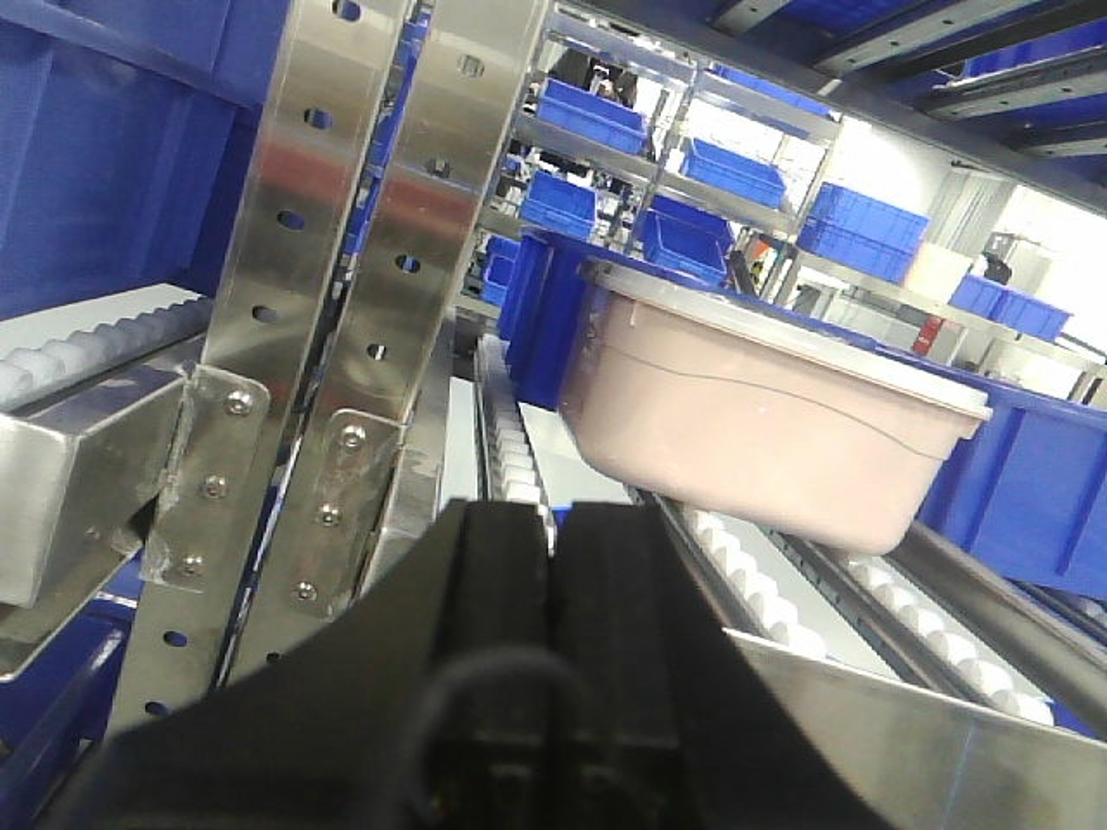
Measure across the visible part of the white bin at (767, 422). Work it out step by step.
Physical span ≈ 15.0 cm
Endpoints: (737, 514), (799, 328)
Span in pixels = √((799 - 737)² + (514 - 328)²) = 196 px
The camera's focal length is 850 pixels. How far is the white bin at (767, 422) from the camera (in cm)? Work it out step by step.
Depth = focal length · physical span / span in pixels = 850 · 15.0 / 196 = 65.1 cm
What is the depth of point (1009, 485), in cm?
80.9
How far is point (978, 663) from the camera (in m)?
0.52
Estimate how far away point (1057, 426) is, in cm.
80.4
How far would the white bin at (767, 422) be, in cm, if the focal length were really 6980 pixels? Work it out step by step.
Depth = focal length · physical span / span in pixels = 6980 · 15.0 / 196 = 534.2 cm
